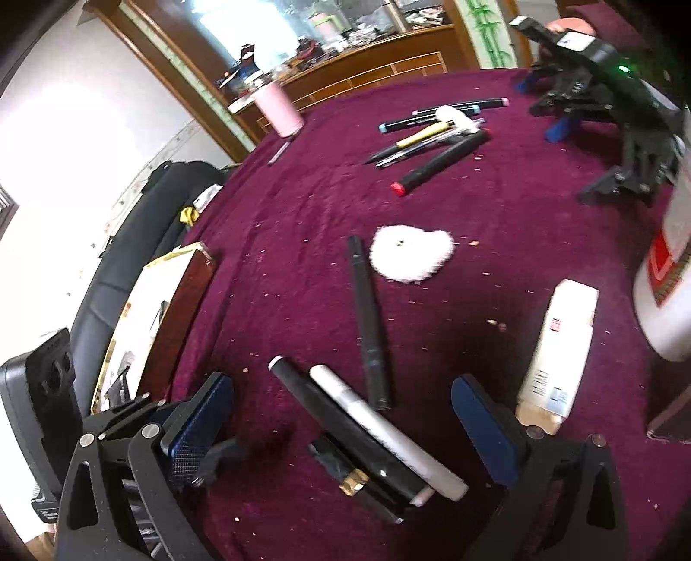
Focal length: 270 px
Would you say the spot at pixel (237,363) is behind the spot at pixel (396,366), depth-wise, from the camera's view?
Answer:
yes
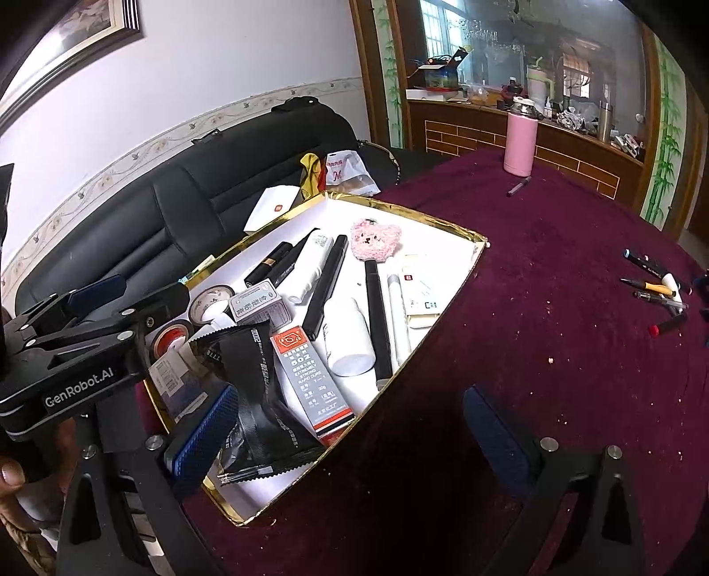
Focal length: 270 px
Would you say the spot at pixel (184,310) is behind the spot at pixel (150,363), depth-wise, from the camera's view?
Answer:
no
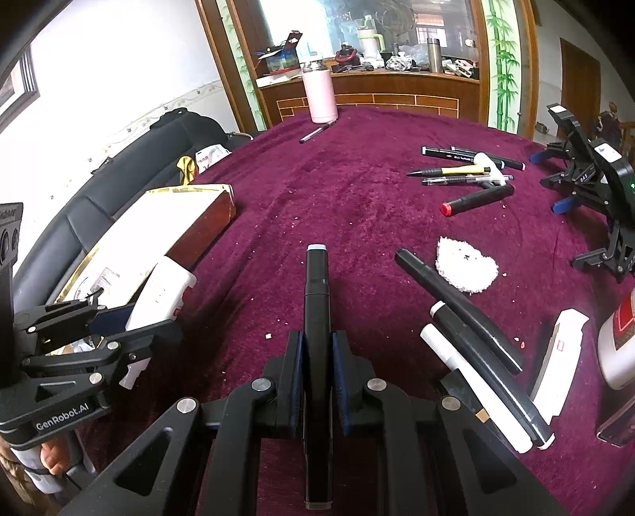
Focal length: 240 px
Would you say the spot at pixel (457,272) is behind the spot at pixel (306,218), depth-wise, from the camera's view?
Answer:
no
